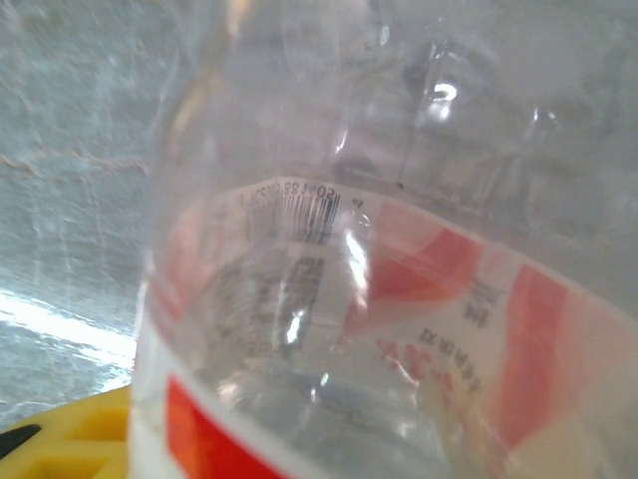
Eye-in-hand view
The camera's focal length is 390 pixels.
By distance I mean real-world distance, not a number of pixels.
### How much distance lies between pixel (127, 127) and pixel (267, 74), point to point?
1.9 in or so.

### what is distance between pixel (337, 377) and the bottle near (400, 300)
That's roughly 1.4 in.

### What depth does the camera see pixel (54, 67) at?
About 4.6 in from the camera.

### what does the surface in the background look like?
it's a greyish, shiny surface with some streaks and a bright reflection on it.

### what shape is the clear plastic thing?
it's rounded, roughly like a cylinder.

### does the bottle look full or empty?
it looks empty, since you can see right through to the inside of its label.

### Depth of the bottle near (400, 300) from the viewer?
Maybe 5.5 in.

